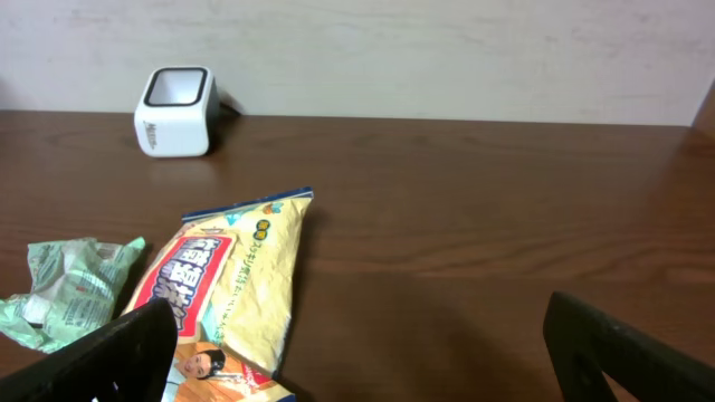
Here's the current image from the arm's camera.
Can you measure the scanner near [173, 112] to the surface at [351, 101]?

Roughly 259 mm in a straight line.

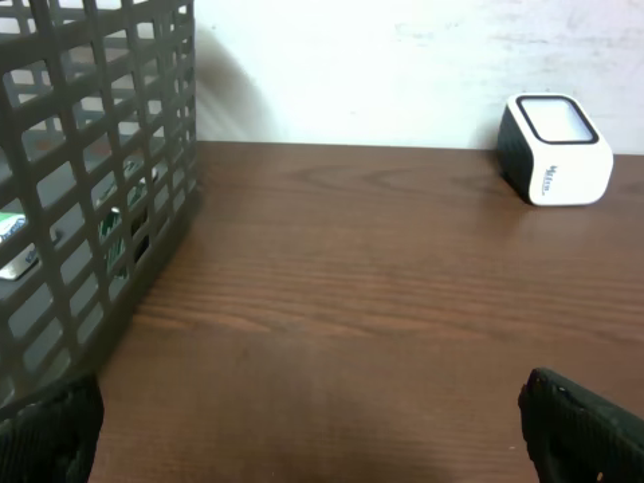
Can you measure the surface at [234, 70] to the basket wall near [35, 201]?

Roughly 413 mm in a straight line.

